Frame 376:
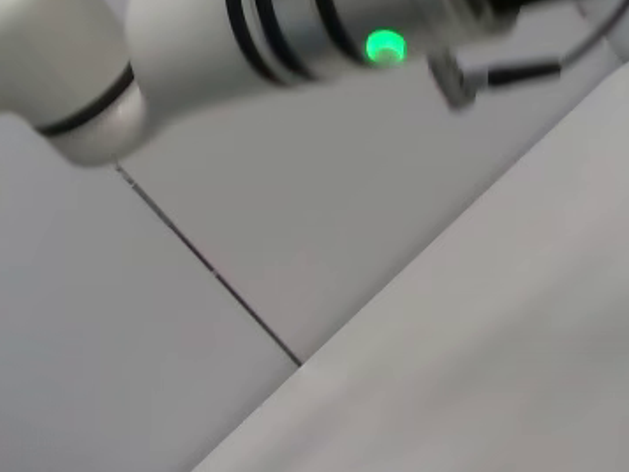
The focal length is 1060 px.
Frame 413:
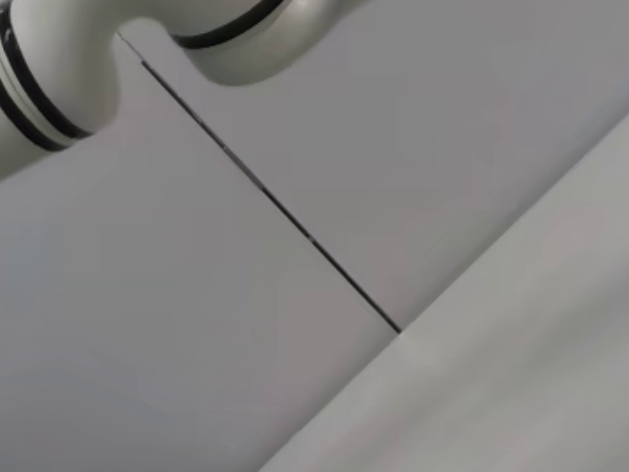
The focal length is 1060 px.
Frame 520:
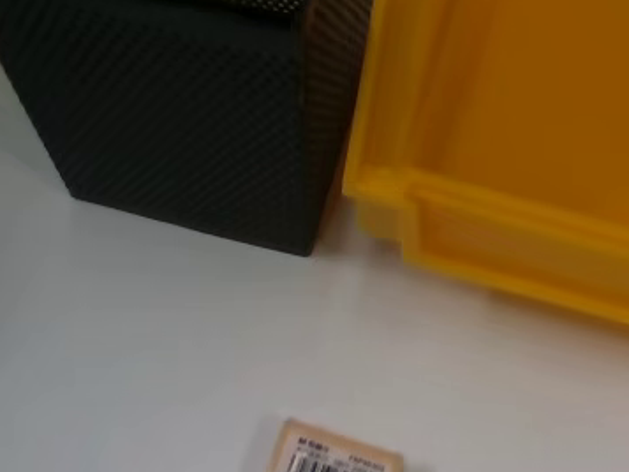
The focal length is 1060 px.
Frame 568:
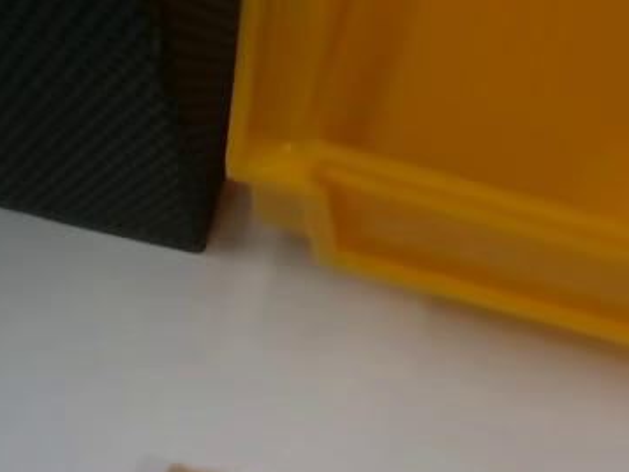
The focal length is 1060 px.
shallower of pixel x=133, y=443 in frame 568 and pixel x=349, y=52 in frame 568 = pixel x=133, y=443 in frame 568
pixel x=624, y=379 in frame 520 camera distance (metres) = 0.281
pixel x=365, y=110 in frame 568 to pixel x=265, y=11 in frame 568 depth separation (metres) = 0.087
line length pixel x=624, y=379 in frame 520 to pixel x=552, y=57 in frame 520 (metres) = 0.099
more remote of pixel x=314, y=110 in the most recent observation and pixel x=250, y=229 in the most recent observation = pixel x=250, y=229 in the most recent observation
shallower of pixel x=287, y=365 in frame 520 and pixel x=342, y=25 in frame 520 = pixel x=342, y=25 in frame 520
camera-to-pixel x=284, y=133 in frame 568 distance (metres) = 0.177
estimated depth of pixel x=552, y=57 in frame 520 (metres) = 0.319
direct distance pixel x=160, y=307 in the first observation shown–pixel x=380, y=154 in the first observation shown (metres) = 0.233
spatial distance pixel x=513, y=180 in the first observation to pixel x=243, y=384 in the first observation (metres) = 0.292
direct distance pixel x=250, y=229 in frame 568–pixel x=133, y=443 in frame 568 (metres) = 0.054
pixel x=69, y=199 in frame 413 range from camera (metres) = 0.825
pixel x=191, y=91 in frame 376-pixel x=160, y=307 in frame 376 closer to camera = pixel x=191, y=91 in frame 376
